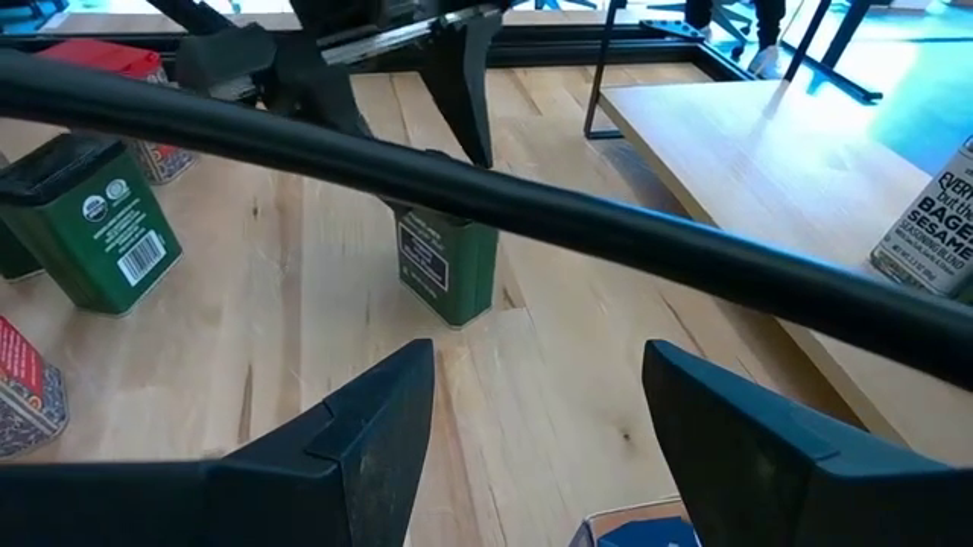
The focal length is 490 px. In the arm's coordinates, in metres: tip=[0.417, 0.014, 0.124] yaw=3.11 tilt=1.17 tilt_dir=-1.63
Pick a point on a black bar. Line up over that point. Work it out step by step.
Black bar: at (900, 324)
Where the gripper would land: below the image
Offset right in the image ≈ 0.022 m
Offset up in the image ≈ -0.037 m (measured parallel to the ground, though from here the point appears above the landing spot)
Image right, in the arm's axes = (cos(yaw), sin(yaw)) = (cos(3.11), sin(3.11)) = (-1.000, 0.032)
Image up, in the arm's axes = (-sin(yaw), cos(yaw)) = (-0.032, -1.000)
Move = offset right × image right + offset up × image up = 0.022 × (-1.000, 0.032) + (-0.037) × (-0.032, -1.000) = (-0.021, 0.038) m
Goal = tip + move = (0.417, 0.014) + (-0.021, 0.038) = (0.396, 0.052) m
Length of the move = √((-0.021)² + 0.038²) = 0.043 m
Lined up already (within 0.02 m)? 0.043 ≥ 0.02, so no
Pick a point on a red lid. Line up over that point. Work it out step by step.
Red lid: at (129, 61)
Where the gripper would land: below the image
Offset right in the image ≈ -0.246 m
Offset up in the image ≈ 0.256 m
Image right, in the arm's axes = (cos(yaw), sin(yaw)) = (cos(3.11), sin(3.11)) = (-1.000, 0.032)
Image up, in the arm's axes = (-sin(yaw), cos(yaw)) = (-0.032, -1.000)
Move = offset right × image right + offset up × image up = -0.246 × (-1.000, 0.032) + 0.256 × (-0.032, -1.000) = (0.238, -0.264) m
Goal = tip + move = (0.417, 0.014) + (0.238, -0.264) = (0.655, -0.250) m
Length of the move = √(0.238² + (-0.264)²) = 0.355 m
Lined up already (within 0.02 m)? 0.355 ≥ 0.02, so no
